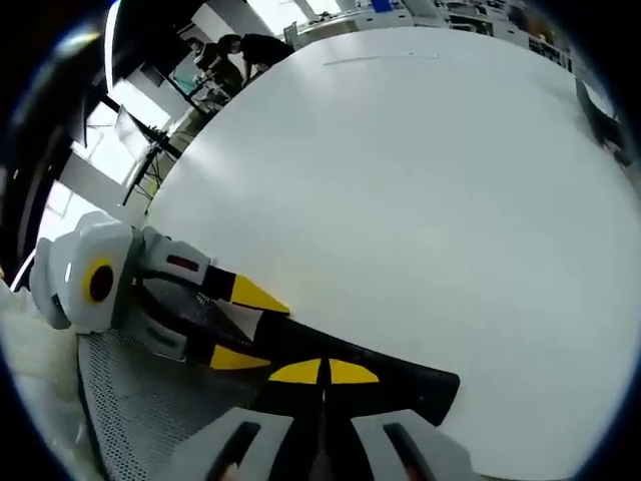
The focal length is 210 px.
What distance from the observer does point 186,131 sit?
1.318 meters

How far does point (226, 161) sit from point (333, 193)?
10.43 inches

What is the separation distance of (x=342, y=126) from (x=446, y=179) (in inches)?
6.10

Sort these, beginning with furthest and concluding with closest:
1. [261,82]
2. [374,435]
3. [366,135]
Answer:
[261,82]
[366,135]
[374,435]

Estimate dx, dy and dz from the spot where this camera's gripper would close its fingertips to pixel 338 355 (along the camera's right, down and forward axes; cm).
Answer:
(0.0, 1.0, 0.3)

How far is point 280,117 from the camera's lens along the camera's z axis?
1.056ft

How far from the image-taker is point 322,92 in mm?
304

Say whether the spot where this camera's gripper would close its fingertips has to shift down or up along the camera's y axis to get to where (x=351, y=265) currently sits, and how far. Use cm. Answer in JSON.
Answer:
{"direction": "up", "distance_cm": 5.0}

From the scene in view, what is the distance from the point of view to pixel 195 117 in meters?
1.296

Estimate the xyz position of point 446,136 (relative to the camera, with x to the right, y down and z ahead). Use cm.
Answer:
(13.1, -12.7, 16.6)

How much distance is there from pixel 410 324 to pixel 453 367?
0.045 metres

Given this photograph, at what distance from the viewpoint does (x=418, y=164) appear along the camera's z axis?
0.170 meters

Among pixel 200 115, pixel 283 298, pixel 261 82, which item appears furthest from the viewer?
pixel 200 115

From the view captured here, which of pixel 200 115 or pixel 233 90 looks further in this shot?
pixel 233 90

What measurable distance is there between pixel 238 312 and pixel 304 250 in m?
0.091

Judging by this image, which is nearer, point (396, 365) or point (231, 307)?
point (396, 365)

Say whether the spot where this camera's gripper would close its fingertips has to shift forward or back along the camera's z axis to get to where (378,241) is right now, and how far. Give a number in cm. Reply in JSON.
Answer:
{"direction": "forward", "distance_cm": 3.4}

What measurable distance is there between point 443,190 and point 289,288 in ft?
0.516

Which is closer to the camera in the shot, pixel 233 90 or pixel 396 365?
pixel 396 365

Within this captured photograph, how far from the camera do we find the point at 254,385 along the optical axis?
145 millimetres

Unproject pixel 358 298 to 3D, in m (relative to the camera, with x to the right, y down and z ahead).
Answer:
(0.027, 0.030, 0.153)

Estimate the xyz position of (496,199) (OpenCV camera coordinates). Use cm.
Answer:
(14.6, -4.8, 12.6)

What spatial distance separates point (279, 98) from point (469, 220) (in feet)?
1.517

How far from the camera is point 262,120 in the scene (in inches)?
13.84

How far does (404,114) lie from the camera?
0.201 meters

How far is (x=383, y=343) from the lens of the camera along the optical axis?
133 millimetres

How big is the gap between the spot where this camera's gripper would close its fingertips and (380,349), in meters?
0.031
